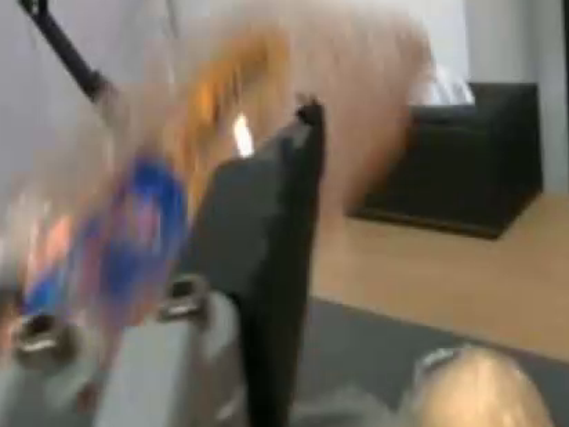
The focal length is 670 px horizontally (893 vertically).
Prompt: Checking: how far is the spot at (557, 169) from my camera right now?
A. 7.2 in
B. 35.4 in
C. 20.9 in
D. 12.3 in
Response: B

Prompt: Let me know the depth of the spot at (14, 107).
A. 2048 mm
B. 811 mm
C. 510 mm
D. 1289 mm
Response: D

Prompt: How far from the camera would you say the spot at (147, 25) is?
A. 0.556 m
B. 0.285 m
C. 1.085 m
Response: C

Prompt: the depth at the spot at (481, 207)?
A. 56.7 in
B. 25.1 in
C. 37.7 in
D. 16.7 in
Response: B

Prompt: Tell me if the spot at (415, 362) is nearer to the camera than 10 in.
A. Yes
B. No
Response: B

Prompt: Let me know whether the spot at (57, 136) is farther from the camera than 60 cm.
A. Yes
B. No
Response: A

